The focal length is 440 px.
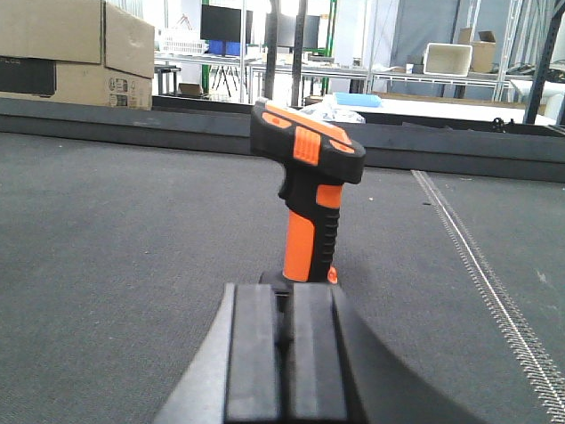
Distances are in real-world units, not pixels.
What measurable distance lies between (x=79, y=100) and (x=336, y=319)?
1.02 metres

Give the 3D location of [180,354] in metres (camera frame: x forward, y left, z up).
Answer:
(0.340, 0.078, -0.109)

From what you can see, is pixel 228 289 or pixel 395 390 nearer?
pixel 395 390

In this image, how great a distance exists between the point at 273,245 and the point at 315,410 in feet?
1.48

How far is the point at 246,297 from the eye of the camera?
110mm

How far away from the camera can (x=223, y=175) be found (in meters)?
0.78

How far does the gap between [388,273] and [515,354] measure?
146mm

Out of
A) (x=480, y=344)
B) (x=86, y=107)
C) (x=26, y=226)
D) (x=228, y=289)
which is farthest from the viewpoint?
(x=86, y=107)

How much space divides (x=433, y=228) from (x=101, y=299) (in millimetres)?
429

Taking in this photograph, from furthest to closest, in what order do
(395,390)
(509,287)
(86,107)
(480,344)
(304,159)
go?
(86,107) > (509,287) > (480,344) > (304,159) > (395,390)

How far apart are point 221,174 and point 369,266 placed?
1.263 feet

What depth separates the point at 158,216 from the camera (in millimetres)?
593

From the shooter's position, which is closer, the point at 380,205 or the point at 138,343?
the point at 138,343

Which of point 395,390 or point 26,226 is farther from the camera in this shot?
point 26,226

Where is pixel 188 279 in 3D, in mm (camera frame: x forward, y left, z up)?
(445, 96, -68)

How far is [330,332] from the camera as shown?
96 millimetres

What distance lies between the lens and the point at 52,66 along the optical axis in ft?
3.10

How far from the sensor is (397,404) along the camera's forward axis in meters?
0.07

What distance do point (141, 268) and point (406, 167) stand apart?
23.60 inches

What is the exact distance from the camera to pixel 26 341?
0.35m

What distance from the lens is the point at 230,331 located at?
97mm

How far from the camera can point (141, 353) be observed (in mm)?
340

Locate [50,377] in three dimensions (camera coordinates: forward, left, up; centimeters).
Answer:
(31.3, 16.3, -11.6)
